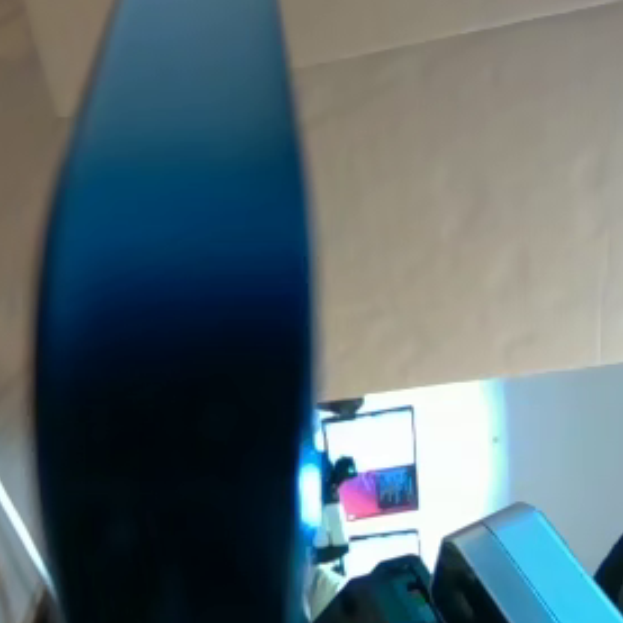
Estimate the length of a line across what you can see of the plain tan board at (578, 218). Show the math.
Actual span ≈ 40.0 cm
Opposite edges: (552, 19), (597, 363)
Span in the image = √((597 − 552)² + (363 − 19)²) = 347 px
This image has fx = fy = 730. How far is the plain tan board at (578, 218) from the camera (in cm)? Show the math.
Distance from the camera = focal length × actual span ÷ span in the image = 730 × 40.0 ÷ 347 = 84.1 cm
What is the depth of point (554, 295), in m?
0.85
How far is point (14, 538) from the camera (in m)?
0.56
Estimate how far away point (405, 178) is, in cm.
80.9
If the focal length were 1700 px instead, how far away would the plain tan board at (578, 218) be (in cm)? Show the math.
Distance from the camera = focal length × actual span ÷ span in the image = 1700 × 40.0 ÷ 347 = 196.0 cm
